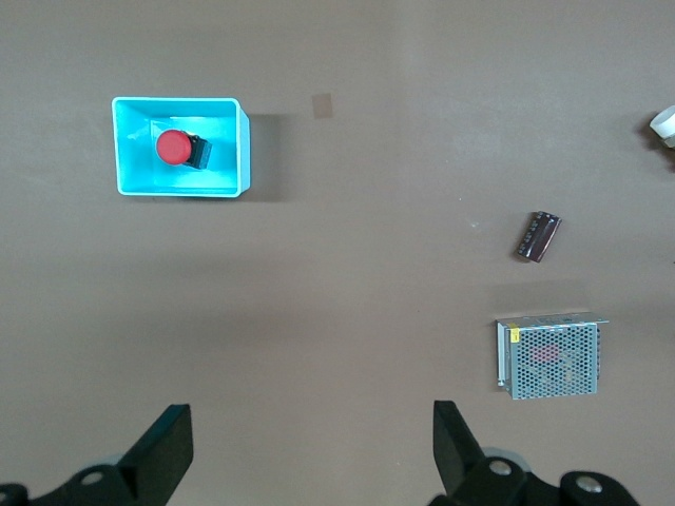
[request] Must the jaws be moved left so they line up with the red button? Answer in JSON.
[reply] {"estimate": true}
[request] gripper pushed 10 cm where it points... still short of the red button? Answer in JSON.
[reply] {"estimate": true}
